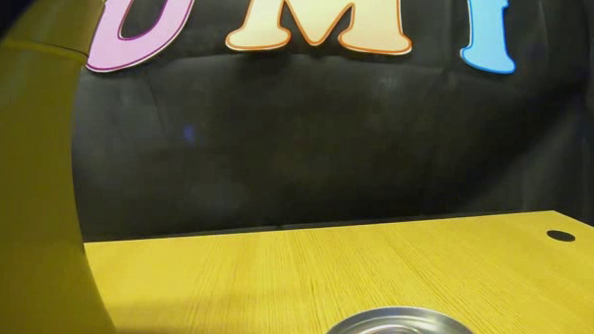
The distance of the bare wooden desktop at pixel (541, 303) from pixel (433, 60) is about 522 mm.
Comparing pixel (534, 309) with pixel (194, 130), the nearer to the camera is pixel (534, 309).
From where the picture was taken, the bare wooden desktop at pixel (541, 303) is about 204 mm away.
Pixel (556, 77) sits 547 mm from the camera.
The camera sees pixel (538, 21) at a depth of 528 mm.
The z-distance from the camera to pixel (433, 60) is 542 mm.
